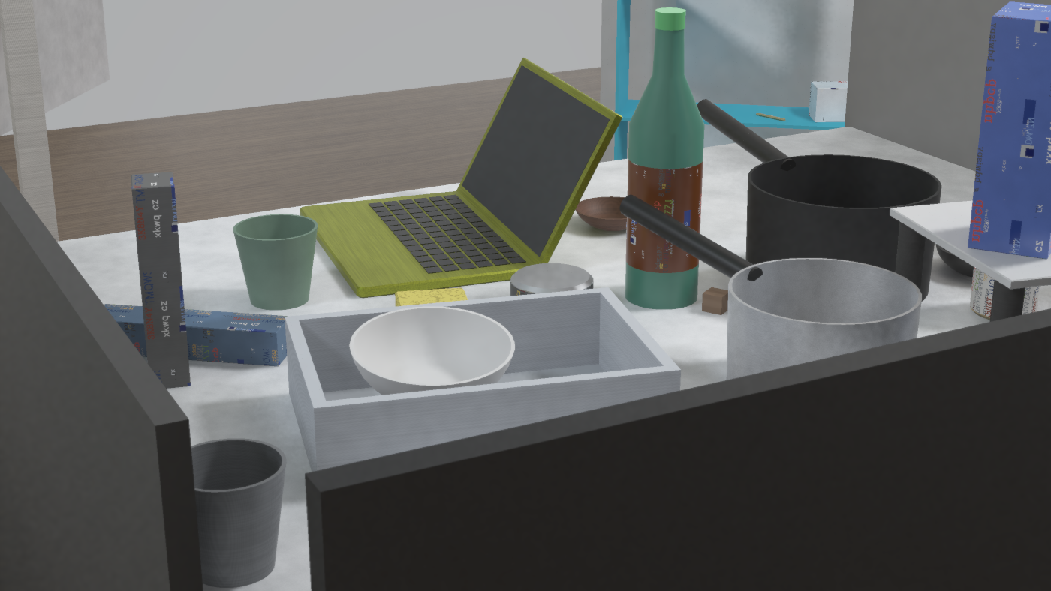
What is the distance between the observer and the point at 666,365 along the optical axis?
4.268 feet

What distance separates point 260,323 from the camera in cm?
149.7

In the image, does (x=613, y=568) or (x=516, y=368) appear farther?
(x=516, y=368)

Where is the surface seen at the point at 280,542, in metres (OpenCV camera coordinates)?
(-0.182, 0.184, 1.178)

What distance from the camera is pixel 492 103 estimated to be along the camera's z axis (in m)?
5.974

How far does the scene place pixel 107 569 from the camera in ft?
3.748

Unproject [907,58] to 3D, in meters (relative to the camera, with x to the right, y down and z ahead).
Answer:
(0.528, -0.328, 2.185)

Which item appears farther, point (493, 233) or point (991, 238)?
point (493, 233)

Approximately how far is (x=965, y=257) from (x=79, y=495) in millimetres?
754

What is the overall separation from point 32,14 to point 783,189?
2611 millimetres

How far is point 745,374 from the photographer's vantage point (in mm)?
1396

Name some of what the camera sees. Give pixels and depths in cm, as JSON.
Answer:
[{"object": "laptop", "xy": [489, 204], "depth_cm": 188.0}, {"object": "box", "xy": [161, 277], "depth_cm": 140.3}]

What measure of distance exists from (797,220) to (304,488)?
0.606 m

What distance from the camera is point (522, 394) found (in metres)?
1.265

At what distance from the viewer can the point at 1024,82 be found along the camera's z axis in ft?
4.270

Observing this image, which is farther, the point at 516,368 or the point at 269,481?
the point at 516,368

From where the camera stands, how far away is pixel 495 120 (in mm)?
1953

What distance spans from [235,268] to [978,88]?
3.279 feet
